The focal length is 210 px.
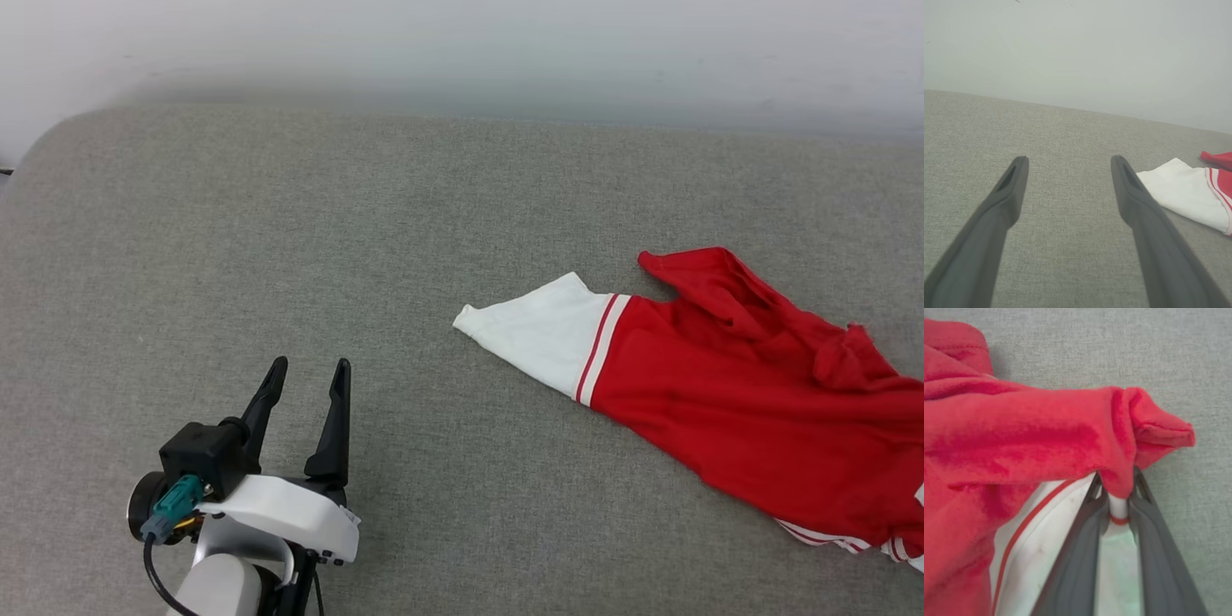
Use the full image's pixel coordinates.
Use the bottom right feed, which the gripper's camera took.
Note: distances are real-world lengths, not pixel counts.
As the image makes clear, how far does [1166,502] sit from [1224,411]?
7.8 cm

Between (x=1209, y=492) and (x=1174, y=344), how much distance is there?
11.3cm

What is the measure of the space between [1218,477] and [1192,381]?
0.234ft

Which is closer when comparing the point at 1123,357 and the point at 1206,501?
the point at 1206,501

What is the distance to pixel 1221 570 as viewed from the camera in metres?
0.112

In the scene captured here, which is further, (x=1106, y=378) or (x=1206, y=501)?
(x=1106, y=378)

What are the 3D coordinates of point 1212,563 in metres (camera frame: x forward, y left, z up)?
(0.113, -0.080, -0.062)

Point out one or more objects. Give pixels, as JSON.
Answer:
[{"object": "garment", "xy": [971, 436]}]

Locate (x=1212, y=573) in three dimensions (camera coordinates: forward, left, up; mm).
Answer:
(112, -80, -68)

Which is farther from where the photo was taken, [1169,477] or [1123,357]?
[1123,357]

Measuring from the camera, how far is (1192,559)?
115mm

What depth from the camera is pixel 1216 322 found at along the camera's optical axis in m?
0.148

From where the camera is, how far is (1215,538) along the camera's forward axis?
115 millimetres

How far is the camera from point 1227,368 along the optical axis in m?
0.137

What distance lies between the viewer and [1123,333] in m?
0.152

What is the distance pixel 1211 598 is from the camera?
4.33 inches

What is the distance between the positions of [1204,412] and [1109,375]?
0.233 feet

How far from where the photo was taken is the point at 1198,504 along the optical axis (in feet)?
0.395
